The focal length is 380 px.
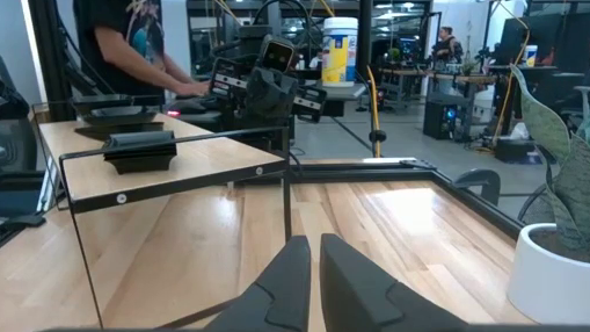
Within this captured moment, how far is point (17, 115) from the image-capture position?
889 millimetres

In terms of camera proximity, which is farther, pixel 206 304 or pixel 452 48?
pixel 452 48

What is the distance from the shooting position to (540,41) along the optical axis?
4066 millimetres

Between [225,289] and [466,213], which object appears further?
[466,213]

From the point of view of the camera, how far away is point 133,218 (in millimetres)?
595

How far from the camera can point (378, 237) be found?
1.786 feet

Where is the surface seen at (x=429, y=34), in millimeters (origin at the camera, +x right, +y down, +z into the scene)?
(1651, -1613, 4764)

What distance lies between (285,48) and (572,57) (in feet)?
14.829

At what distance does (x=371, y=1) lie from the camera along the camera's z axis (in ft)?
4.389

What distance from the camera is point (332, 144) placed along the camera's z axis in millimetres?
3953

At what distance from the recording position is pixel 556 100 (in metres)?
3.734

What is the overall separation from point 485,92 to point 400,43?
1208 mm

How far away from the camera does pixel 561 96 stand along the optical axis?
12.249 ft

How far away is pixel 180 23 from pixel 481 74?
3.726 metres

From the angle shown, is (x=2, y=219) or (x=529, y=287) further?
(x=2, y=219)

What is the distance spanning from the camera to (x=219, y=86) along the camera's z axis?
562 mm

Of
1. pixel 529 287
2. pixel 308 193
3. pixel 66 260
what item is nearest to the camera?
pixel 529 287

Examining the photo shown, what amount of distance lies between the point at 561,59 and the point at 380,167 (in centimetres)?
422.4

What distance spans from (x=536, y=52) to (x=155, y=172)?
444.3 cm

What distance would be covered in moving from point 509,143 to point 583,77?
877 mm

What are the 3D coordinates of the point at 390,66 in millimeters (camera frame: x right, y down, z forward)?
(1234, -1286, 5017)

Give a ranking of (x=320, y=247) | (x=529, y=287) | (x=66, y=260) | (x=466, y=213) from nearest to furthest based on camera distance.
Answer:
(x=320, y=247) < (x=529, y=287) < (x=66, y=260) < (x=466, y=213)

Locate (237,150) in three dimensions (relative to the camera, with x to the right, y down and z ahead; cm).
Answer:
(-6.6, -1.7, 42.2)
